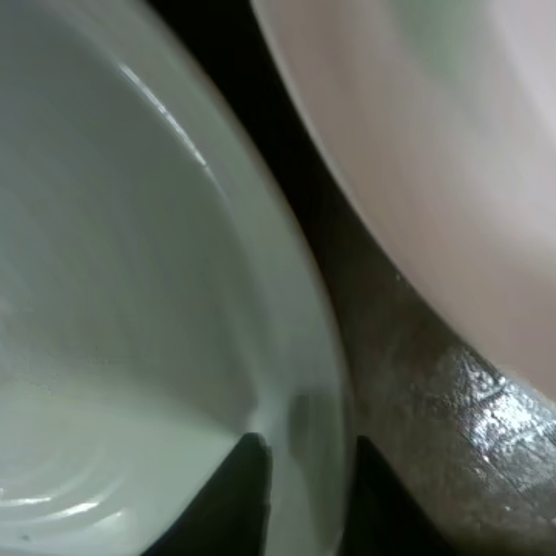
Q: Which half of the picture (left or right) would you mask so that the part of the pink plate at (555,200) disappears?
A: Right.
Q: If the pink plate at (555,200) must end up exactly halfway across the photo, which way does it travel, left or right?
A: Left.
